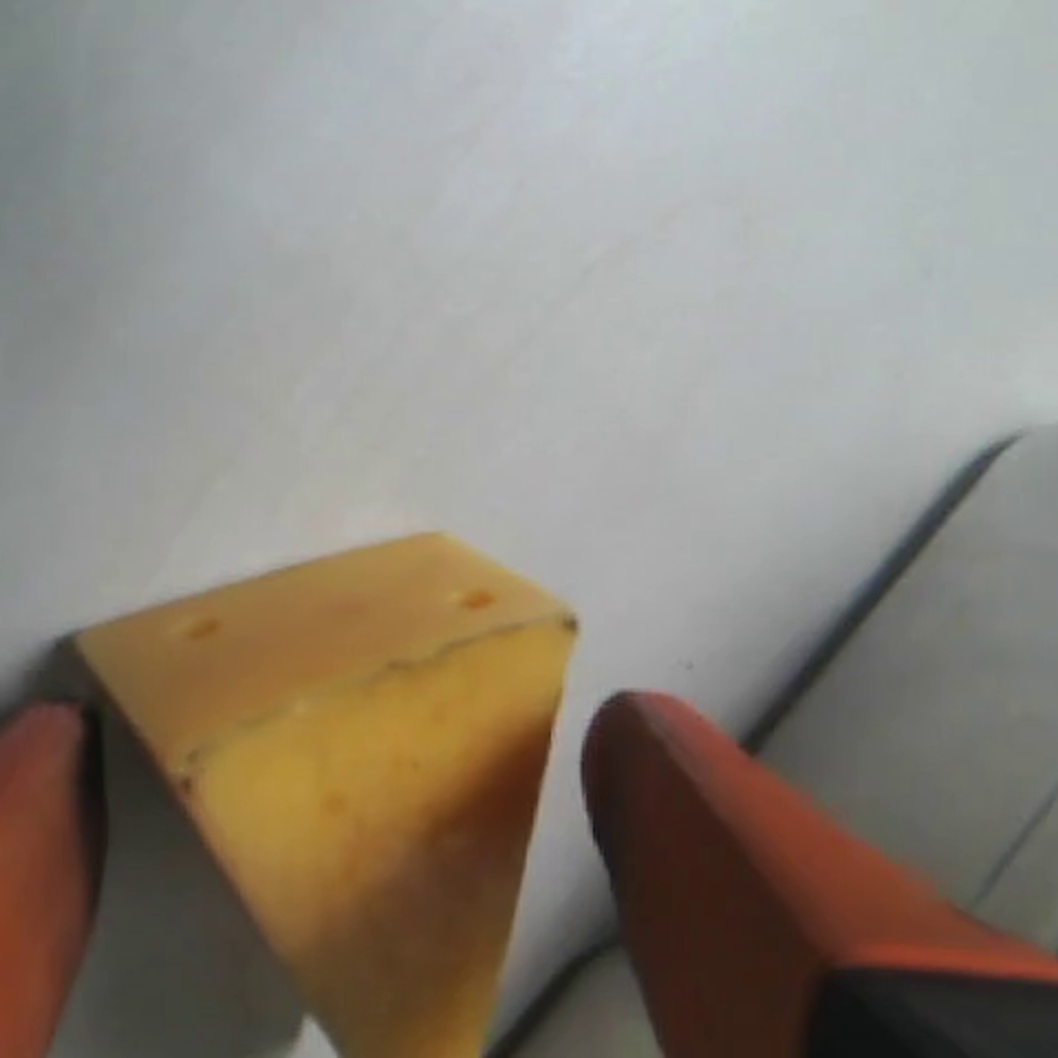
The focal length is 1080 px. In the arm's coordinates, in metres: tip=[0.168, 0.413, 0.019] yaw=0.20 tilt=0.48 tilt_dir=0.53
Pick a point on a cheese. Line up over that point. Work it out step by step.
Cheese: pixel (329, 840)
Going straight down, the gripper lands at: (365, 771)
Gap right in the picture ≈ -0.008 m
Gap up in the picture ≈ -0.001 m
Picture right, in the arm's axes = (cos(yaw), sin(yaw)) = (cos(0.20), sin(0.20)) = (0.980, 0.199)
Picture up, in the arm's axes = (-sin(yaw), cos(yaw)) = (-0.199, 0.980)
Move = gap right · picture right + gap up · picture up = -0.008 · (0.980, 0.199) + (-0.001) · (-0.199, 0.980) = (-0.008, -0.003) m
Target = tip + move = (0.168, 0.413) + (-0.008, -0.003) = (0.160, 0.410) m
Distance to move = √((-0.008)² + (-0.003)²) = 0.009 m
Already lined up (within 0.02 m)? 0.009 < 0.02, so yes
